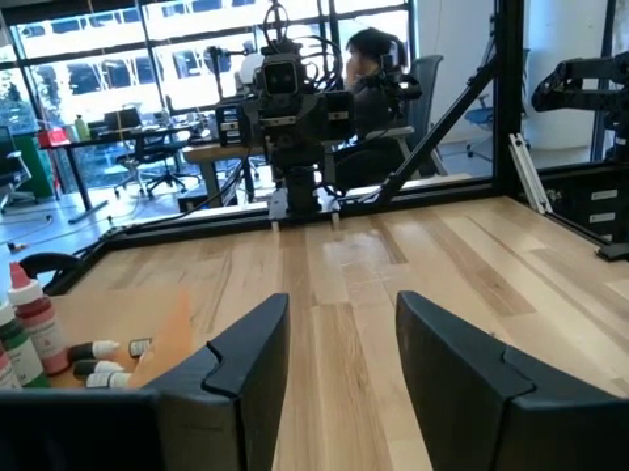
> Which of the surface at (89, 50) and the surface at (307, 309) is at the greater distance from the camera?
the surface at (89, 50)
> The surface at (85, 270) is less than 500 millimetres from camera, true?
no
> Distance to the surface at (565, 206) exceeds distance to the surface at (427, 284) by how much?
roughly 271 millimetres
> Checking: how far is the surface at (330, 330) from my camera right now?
roughly 433 millimetres
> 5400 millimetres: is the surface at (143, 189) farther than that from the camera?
no
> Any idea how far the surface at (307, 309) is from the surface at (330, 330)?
roughly 54 millimetres
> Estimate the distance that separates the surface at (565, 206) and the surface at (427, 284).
roughly 433 millimetres
